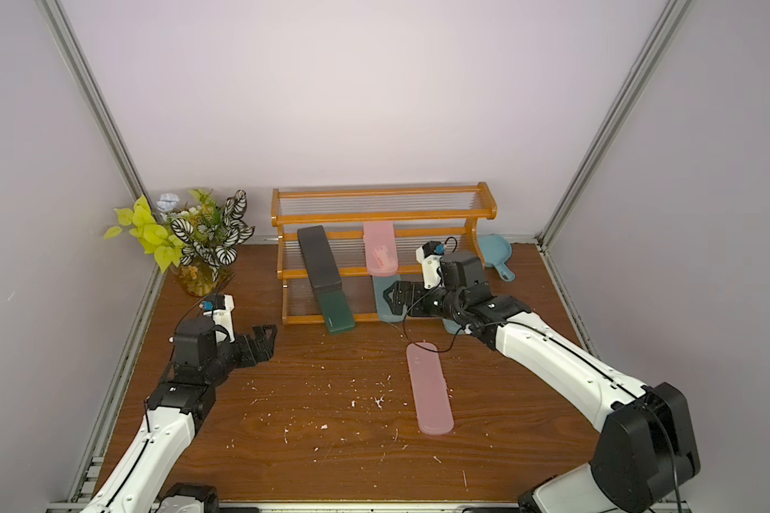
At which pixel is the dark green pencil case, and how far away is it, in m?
(338, 314), 1.030 m
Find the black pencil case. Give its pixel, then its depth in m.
(324, 274), 0.942 m
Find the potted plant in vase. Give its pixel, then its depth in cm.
(194, 240), 88.0 cm
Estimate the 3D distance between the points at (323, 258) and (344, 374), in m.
0.280
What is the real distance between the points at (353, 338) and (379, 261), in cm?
21.2
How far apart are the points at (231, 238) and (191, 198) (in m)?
0.183
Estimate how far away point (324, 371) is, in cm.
95.8
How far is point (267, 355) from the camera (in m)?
0.747
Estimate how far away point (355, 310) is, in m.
1.066
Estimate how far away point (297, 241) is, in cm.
100.6
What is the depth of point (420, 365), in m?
0.944
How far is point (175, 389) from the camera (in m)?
0.613
